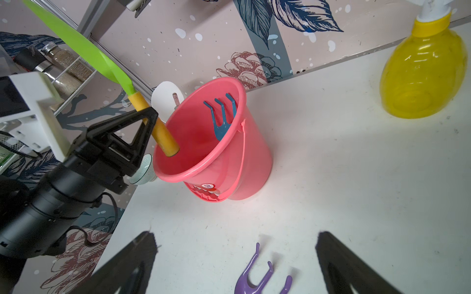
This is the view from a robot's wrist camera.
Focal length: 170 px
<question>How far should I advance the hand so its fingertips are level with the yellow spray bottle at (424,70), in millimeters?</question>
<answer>177mm</answer>
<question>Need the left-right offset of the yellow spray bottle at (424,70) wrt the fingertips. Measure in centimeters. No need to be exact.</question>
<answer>Right 25cm</answer>
